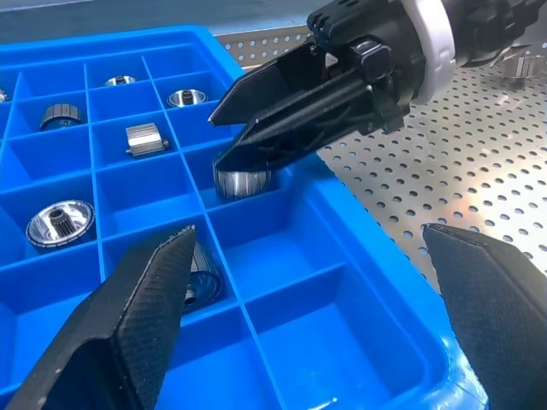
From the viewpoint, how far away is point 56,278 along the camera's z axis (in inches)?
6.56

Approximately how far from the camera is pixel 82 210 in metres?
0.192

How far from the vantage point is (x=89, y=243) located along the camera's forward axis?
0.532 ft

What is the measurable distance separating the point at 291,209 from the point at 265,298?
0.066m

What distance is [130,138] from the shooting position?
0.747ft

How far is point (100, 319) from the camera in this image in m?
0.062

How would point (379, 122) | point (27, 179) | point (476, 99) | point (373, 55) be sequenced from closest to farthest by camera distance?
1. point (373, 55)
2. point (379, 122)
3. point (27, 179)
4. point (476, 99)

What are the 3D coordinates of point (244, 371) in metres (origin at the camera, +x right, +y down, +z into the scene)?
(-0.014, 0.074, 0.152)

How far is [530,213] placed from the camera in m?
0.251

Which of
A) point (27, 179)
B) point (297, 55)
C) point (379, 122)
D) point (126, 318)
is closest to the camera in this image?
point (126, 318)

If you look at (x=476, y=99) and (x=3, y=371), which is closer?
(x=3, y=371)

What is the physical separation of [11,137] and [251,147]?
174 millimetres

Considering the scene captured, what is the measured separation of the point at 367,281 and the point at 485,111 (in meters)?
0.316

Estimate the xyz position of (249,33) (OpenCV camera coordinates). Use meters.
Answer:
(-0.033, -0.217, 0.420)

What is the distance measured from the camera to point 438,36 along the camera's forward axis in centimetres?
14.3

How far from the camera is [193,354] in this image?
15.2 cm

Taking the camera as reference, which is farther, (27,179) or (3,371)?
(27,179)

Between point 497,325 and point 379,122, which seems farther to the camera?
point 379,122

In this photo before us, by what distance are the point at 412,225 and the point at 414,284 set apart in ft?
0.386

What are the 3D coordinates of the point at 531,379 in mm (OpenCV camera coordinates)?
(47, 32, 62)

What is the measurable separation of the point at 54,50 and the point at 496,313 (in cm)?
36.1

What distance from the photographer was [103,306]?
6.4cm
